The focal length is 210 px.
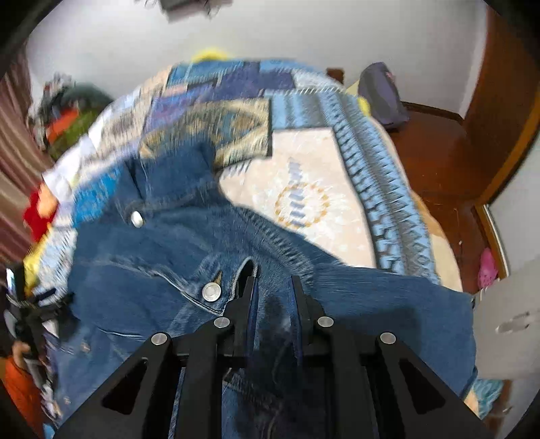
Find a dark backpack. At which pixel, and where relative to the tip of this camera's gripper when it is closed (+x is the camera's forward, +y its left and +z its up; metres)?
(381, 95), offset (0.827, -0.677, 0.859)

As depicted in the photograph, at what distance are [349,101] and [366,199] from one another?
24.1 centimetres

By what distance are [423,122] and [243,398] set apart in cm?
185.4

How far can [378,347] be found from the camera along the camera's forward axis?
6.1 centimetres

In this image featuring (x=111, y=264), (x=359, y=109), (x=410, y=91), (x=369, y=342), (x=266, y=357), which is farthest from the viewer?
(x=410, y=91)

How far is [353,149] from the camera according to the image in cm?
25.8

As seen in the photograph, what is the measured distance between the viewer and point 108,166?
0.345 metres

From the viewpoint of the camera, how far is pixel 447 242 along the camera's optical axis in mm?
197

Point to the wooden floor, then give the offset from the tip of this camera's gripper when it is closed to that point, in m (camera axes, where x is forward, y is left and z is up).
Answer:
(439, 162), offset (0.799, -1.035, 0.442)

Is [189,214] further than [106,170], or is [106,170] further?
[106,170]

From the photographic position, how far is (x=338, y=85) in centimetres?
36.5

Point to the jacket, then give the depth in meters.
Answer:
(142, 290), 0.184 meters

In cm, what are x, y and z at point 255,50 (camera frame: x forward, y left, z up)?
(95.8, 11.0, 113.6)

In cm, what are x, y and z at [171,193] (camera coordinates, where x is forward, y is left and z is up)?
(23.5, 12.6, 4.3)

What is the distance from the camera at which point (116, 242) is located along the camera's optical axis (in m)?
0.241

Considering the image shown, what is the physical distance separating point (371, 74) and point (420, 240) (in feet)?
4.417

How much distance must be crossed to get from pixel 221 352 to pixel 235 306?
28mm

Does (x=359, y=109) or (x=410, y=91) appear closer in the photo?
(x=359, y=109)

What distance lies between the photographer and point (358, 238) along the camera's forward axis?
0.172 m

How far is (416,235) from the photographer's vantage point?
17.8 centimetres
